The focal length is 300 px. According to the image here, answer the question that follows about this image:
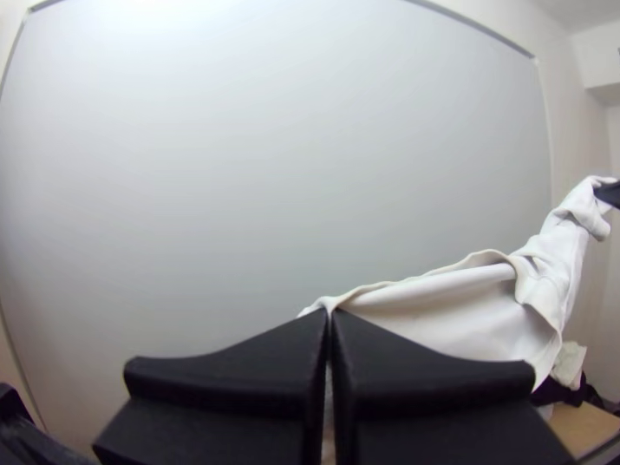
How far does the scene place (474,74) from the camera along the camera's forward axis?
75.7 centimetres

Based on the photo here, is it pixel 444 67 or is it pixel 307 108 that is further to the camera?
pixel 444 67

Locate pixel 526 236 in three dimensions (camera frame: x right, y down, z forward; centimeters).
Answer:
(76.5, 1.0, 85.8)

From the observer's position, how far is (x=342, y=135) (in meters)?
0.670

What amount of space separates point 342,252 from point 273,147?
285mm

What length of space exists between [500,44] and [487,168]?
538mm

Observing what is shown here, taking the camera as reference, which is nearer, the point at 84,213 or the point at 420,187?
the point at 84,213

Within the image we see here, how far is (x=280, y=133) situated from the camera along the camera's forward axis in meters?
0.635

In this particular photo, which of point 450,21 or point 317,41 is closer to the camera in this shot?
point 317,41

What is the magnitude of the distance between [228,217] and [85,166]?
373 mm

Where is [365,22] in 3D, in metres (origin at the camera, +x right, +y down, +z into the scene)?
(0.142, -0.576, 0.661)

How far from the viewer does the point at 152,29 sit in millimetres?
533

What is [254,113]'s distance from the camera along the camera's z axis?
2.027 ft

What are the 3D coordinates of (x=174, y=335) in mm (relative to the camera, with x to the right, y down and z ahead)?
(-310, 230, 603)

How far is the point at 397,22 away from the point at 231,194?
675 millimetres

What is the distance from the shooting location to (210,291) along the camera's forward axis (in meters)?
0.620

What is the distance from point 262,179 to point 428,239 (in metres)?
0.450

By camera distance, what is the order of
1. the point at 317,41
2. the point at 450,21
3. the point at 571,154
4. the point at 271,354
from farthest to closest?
the point at 571,154
the point at 450,21
the point at 317,41
the point at 271,354

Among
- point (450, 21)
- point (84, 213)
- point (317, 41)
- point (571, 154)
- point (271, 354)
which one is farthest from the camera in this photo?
point (571, 154)

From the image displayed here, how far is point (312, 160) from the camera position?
0.656 m

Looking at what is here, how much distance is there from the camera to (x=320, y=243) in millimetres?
674

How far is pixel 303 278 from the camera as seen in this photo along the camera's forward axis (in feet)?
2.196

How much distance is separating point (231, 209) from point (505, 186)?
82.2cm
